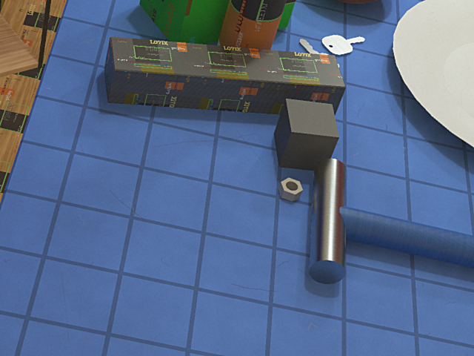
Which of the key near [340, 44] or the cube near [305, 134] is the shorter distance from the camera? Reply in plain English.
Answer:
The cube, by the look of it.
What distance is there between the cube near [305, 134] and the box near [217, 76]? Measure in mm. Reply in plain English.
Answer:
It's about 91 millimetres.
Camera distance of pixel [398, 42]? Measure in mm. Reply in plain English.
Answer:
Looks like 1019 millimetres.
